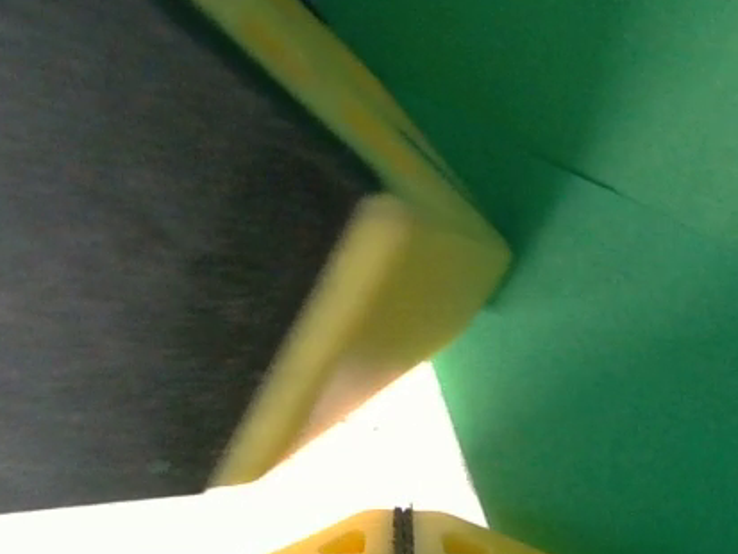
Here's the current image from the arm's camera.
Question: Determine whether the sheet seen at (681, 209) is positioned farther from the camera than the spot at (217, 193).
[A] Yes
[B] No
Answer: [A] Yes

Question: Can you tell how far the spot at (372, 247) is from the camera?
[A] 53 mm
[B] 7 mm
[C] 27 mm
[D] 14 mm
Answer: [A] 53 mm

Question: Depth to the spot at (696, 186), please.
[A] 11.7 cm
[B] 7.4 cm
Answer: [B] 7.4 cm

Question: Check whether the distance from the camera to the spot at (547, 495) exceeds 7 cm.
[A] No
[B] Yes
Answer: [B] Yes

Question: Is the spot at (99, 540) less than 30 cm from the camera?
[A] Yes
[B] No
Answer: [A] Yes

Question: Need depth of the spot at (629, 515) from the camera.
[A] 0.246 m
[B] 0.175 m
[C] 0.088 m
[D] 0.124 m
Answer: [C] 0.088 m

